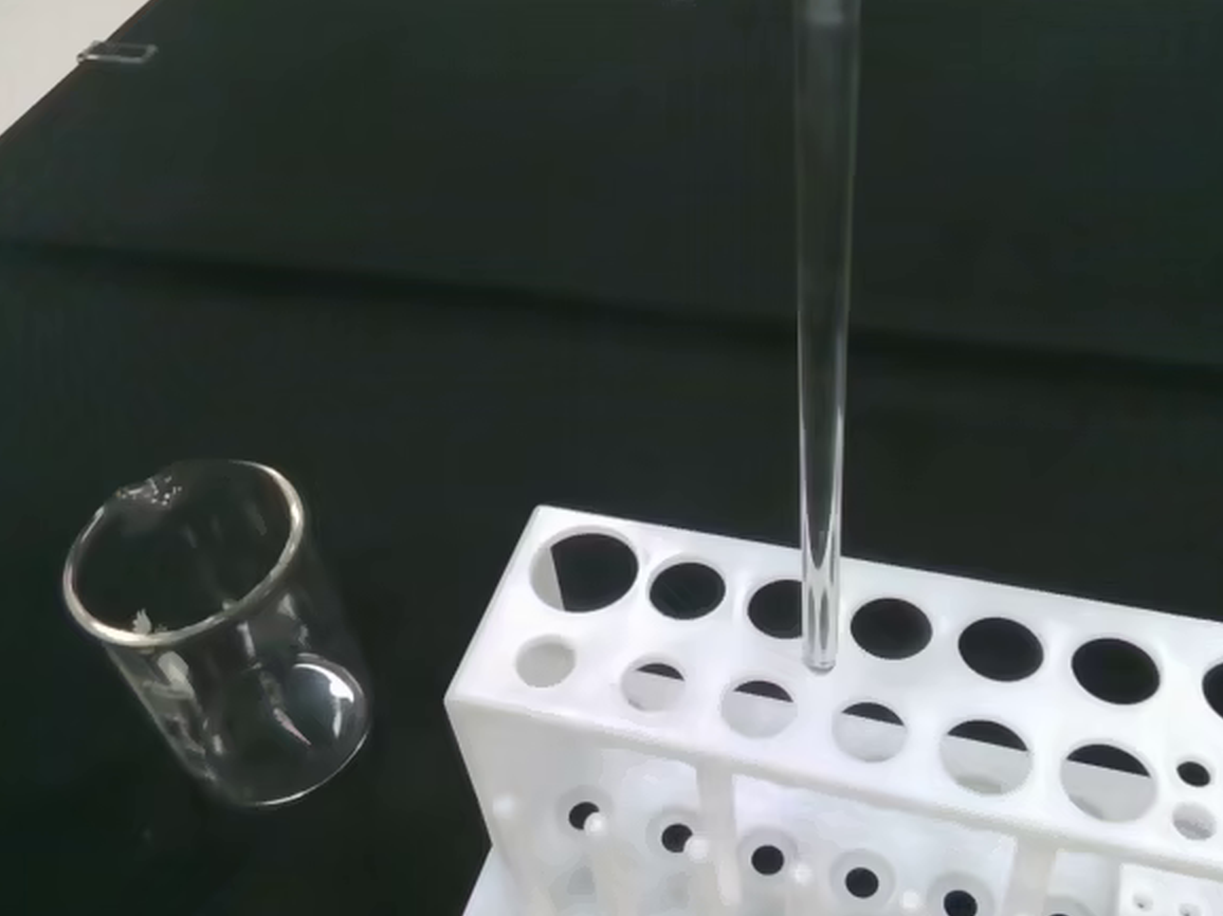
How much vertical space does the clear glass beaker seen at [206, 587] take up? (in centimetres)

9.7 cm

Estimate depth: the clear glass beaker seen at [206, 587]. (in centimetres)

42.4 cm

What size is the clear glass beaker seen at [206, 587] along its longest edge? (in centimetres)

11.4 cm

